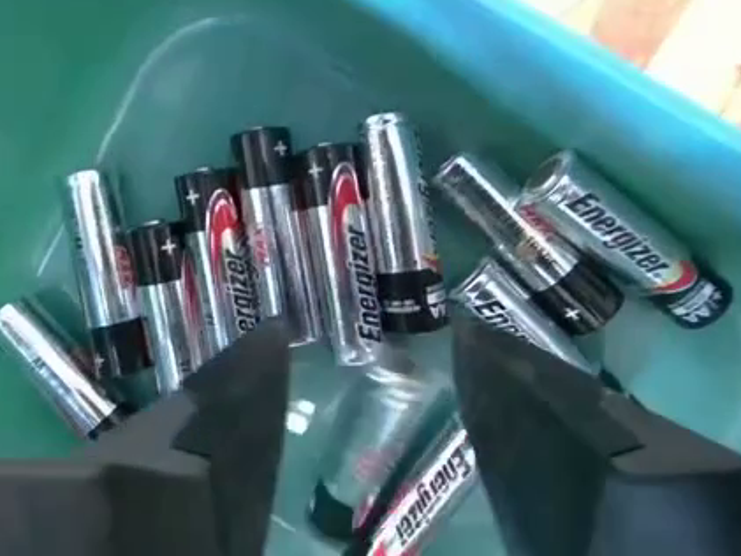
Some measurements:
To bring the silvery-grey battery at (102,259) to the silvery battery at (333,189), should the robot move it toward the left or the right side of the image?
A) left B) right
B

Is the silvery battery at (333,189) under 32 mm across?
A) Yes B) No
A

